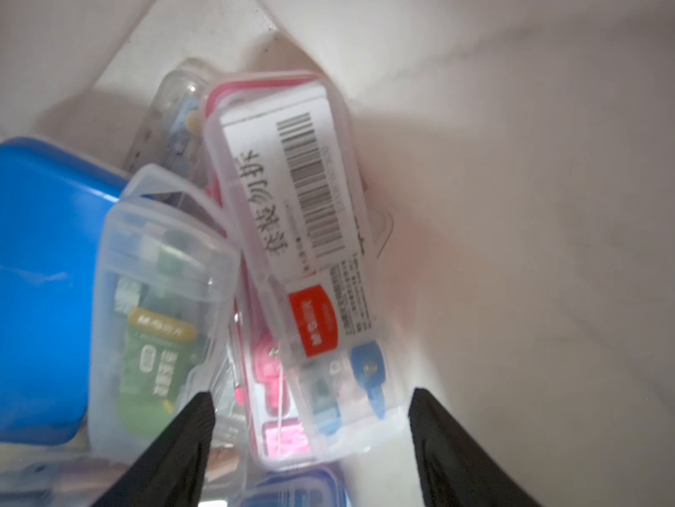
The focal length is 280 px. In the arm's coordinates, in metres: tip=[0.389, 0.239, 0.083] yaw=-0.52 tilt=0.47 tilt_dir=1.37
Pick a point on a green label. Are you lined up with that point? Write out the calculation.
Green label: pixel (156, 315)
Going straight down, the gripper lands at: (324, 341)
Offset right in the picture ≈ -0.060 m
Offset up in the picture ≈ 0.026 m
Picture right, in the arm's axes = (cos(yaw), sin(yaw)) = (cos(-0.52), sin(-0.52)) = (0.868, -0.497)
Picture up, in the arm's axes = (-sin(yaw), cos(yaw)) = (0.497, 0.868)
Move = offset right · picture right + offset up · picture up = -0.060 · (0.868, -0.497) + 0.026 · (0.497, 0.868) = (-0.039, 0.052) m
Target = tip + move = (0.389, 0.239) + (-0.039, 0.052) = (0.350, 0.291) m
Length of the move = √((-0.039)² + 0.052²) = 0.065 m
Lined up (within 0.02 m)? 0.065 ≥ 0.02, so no
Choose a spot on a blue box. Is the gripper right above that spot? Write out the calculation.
Blue box: pixel (29, 286)
Going straight down, the gripper lands at: (324, 341)
Offset right in the picture ≈ -0.112 m
Offset up in the picture ≈ 0.036 m
Picture right, in the arm's axes = (cos(yaw), sin(yaw)) = (cos(-0.52), sin(-0.52)) = (0.868, -0.497)
Picture up, in the arm's axes = (-sin(yaw), cos(yaw)) = (0.497, 0.868)
Move = offset right · picture right + offset up · picture up = -0.112 · (0.868, -0.497) + 0.036 · (0.497, 0.868) = (-0.079, 0.087) m
Target = tip + move = (0.389, 0.239) + (-0.079, 0.087) = (0.310, 0.326) m
Length of the move = √((-0.079)² + 0.087²) = 0.118 m
Lined up (within 0.02 m)? 0.118 ≥ 0.02, so no
